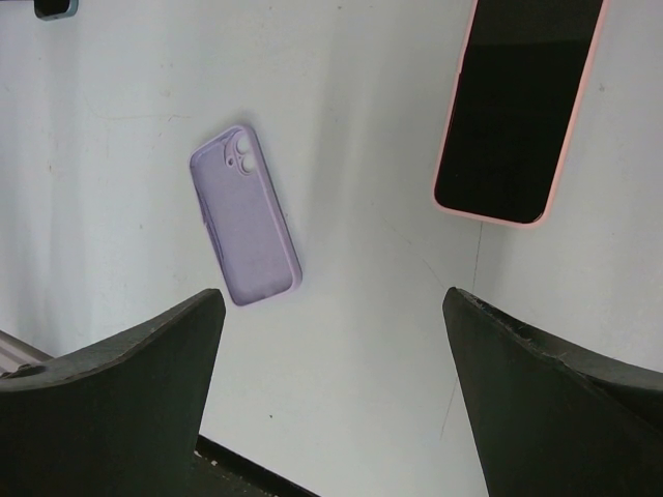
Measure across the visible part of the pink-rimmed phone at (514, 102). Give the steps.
Physical size ≈ 7.4 cm
Edge pixels: (454, 88), (575, 118)
Apparent size = √((575 - 454)² + (118 - 88)²) = 125 px
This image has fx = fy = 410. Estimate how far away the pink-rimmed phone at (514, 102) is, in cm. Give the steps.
Depth = focal length · physical size / apparent size = 410 · 7.4 / 125 = 24.3 cm
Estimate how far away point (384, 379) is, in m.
0.313
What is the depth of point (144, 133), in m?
0.414
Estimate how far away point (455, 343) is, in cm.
13.5
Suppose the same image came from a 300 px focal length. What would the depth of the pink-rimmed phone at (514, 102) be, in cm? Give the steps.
Depth = focal length · physical size / apparent size = 300 · 7.4 / 125 = 17.8 cm
